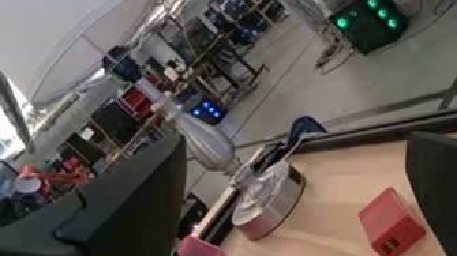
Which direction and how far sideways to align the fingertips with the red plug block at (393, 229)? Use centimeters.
right: 10.6
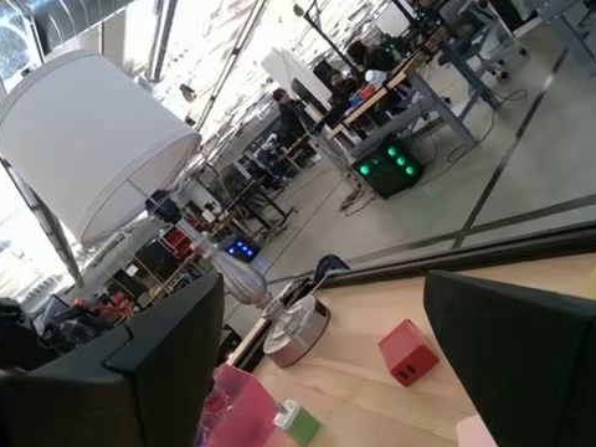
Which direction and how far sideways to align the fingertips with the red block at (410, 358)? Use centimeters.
right: 10.4
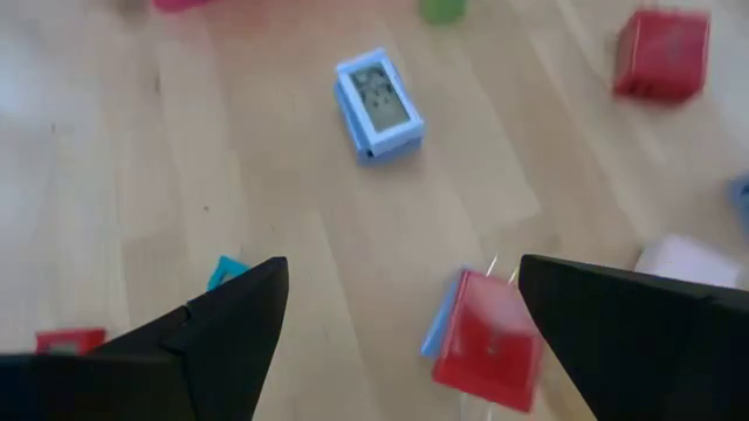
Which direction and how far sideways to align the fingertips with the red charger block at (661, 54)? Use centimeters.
right: 17.6
